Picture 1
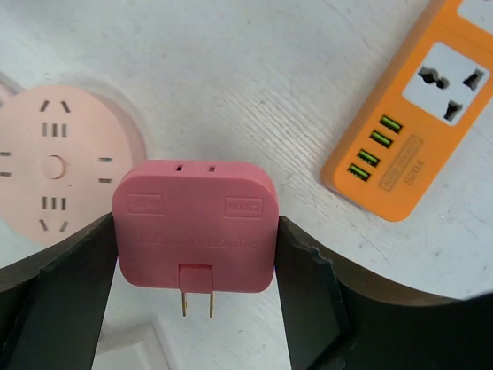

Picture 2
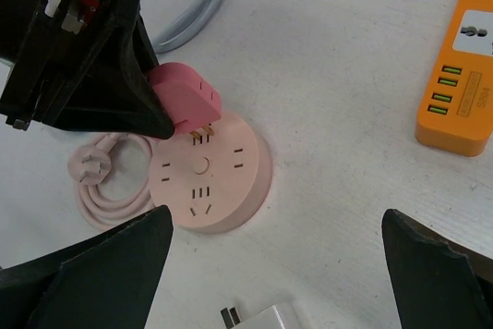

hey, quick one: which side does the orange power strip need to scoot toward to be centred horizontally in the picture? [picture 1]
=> left
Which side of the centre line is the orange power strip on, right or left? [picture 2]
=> right
